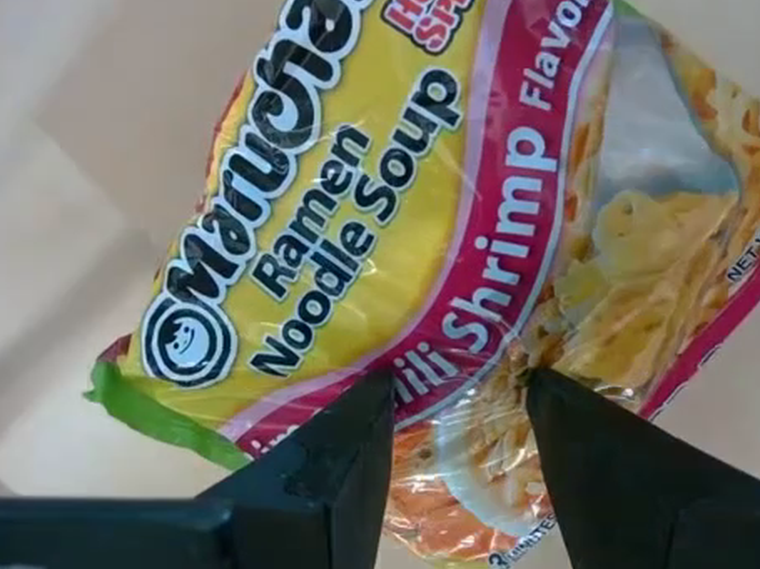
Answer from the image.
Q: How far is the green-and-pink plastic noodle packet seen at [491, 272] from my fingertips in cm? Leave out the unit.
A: 2.5
